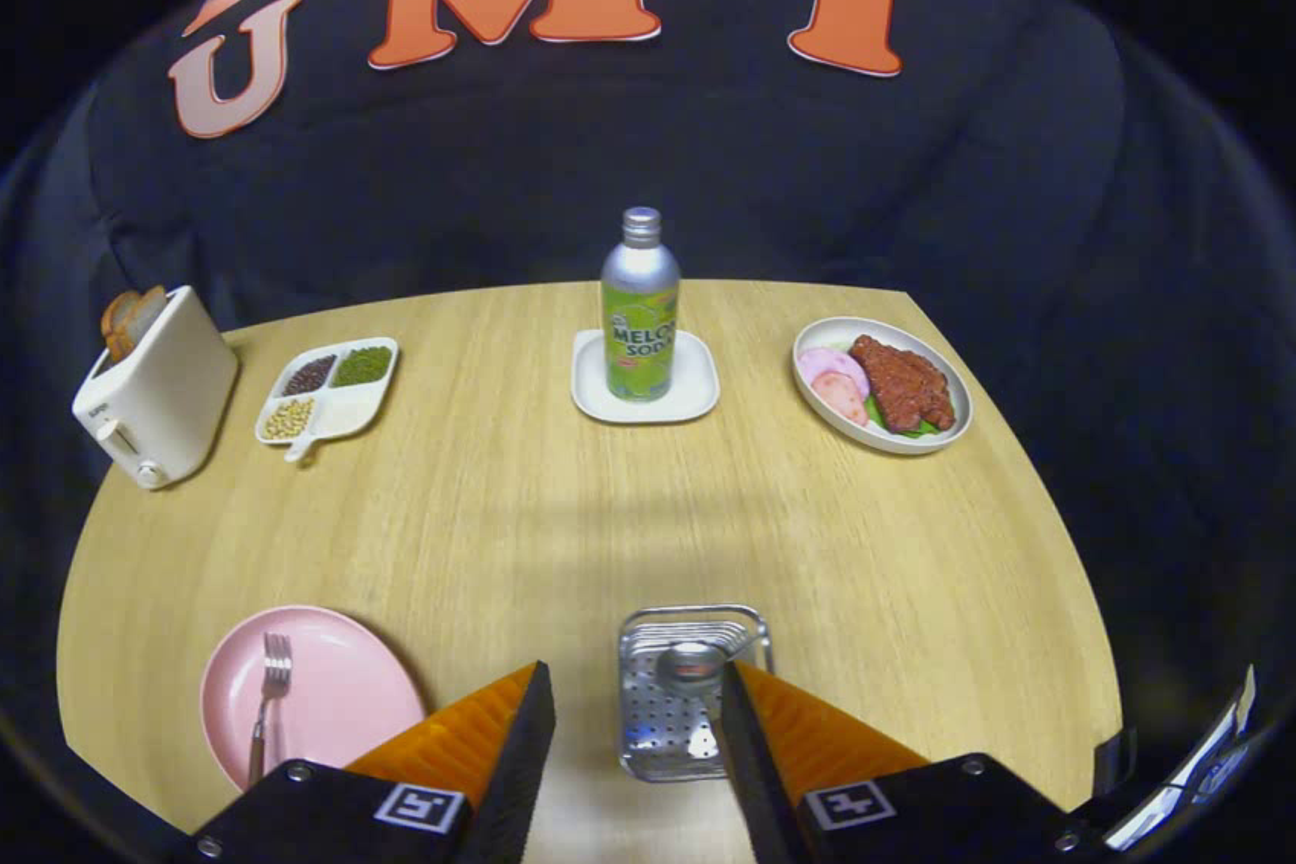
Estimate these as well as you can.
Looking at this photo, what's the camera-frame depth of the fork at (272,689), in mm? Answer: It's about 264 mm away.
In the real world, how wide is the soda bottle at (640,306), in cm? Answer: About 5.7 cm across.
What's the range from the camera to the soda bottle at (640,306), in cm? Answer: Roughly 35.3 cm from the viewpoint.
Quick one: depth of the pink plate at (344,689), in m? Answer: Roughly 0.276 m.
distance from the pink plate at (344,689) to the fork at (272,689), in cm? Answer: 6.8 cm
